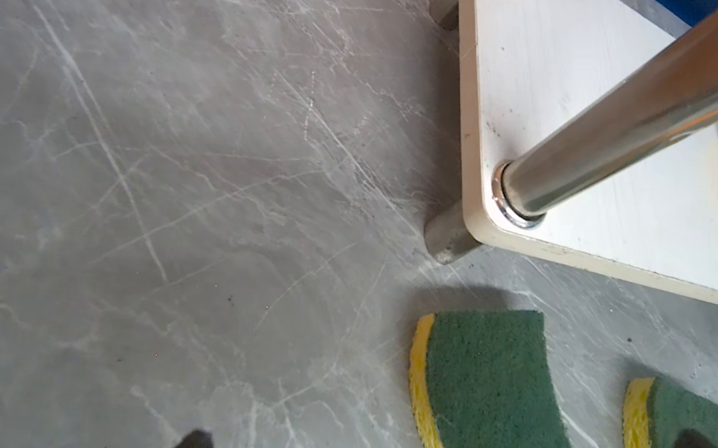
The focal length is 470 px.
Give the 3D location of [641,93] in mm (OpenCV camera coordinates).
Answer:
(92, -40, 137)

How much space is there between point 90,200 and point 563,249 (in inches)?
7.60

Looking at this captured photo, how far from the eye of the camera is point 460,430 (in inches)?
7.90

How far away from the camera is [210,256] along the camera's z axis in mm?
209

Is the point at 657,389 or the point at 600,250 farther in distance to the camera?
the point at 657,389

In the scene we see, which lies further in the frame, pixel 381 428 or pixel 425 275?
pixel 425 275

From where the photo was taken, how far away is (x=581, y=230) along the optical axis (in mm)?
210

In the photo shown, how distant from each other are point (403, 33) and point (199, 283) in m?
0.187

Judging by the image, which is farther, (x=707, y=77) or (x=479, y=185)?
(x=479, y=185)

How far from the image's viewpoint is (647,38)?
30.7 cm

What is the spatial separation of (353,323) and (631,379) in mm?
192

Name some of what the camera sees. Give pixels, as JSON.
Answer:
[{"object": "green sponge", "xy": [681, 418]}]

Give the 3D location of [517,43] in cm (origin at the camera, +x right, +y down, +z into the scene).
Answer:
(8.5, -9.0, 23.6)

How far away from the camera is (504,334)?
223 millimetres

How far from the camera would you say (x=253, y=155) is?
230 millimetres

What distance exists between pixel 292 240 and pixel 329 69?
9.6 centimetres

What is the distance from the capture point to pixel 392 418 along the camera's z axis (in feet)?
0.708

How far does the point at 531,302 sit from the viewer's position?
0.881ft
